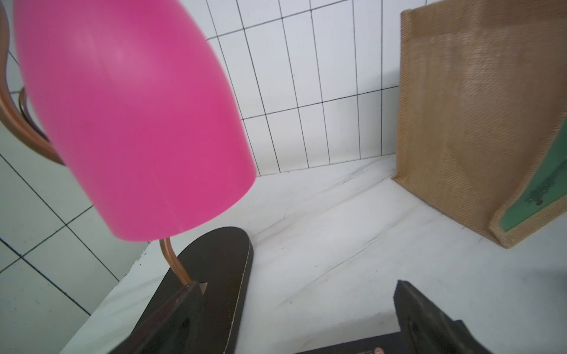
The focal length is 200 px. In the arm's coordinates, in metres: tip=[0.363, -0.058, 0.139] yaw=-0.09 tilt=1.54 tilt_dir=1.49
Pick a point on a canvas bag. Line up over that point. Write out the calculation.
Canvas bag: pixel (481, 157)
Where the gripper would land: below the picture
Gap right in the picture: about 0.204 m
Gap up in the picture: about 0.144 m
Picture right, in the arm's axes = (cos(yaw), sin(yaw)) = (cos(-0.09), sin(-0.09)) = (0.996, -0.090)
Picture up, in the arm's axes = (-sin(yaw), cos(yaw)) = (0.090, 0.996)
Move = gap right * picture right + gap up * picture up = 0.204 * (0.996, -0.090) + 0.144 * (0.090, 0.996) = (0.216, 0.125) m
New position = tip + move = (0.363, -0.058) + (0.216, 0.125) = (0.579, 0.067) m
Distance to move = sqrt(0.216^2 + 0.125^2) = 0.250 m
Already lined up (within 0.02 m)? 0.250 >= 0.02, so no
